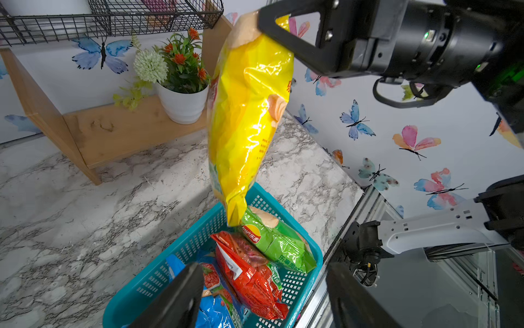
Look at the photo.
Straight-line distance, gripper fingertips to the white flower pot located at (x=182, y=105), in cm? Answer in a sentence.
From the fingertips, the distance to the white flower pot located at (x=182, y=105) comes to 43.7 centimeters.
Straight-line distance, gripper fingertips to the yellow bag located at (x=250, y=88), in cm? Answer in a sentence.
From the fingertips, the distance to the yellow bag located at (x=250, y=88) comes to 13.8 centimeters.
